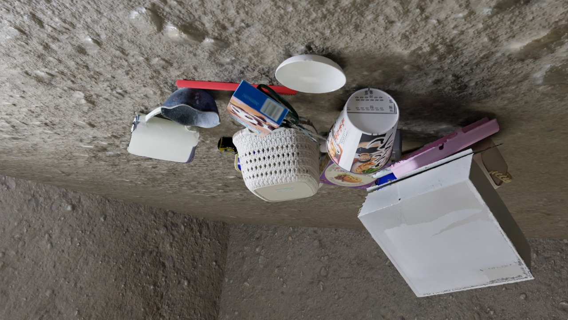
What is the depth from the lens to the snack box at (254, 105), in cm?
69.7
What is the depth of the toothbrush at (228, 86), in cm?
70.6
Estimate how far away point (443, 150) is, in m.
0.73
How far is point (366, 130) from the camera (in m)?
0.64
